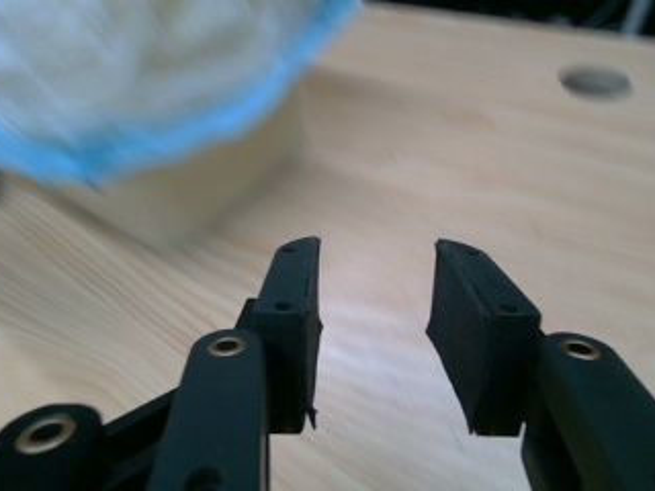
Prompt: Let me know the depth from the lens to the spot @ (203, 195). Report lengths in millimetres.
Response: Approx. 248 mm

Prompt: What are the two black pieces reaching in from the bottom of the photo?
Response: They are the fingers of a gripper.

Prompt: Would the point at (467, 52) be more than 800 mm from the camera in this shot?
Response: No

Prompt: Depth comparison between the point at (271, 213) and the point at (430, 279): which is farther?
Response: The point at (271, 213)

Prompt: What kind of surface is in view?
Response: A light wood-grain tabletop

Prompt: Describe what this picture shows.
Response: An open black gripper is above a light wooden table, with a blurry pale container-like object with a blue edge at the upper left and a round hole in the table at the upper right.

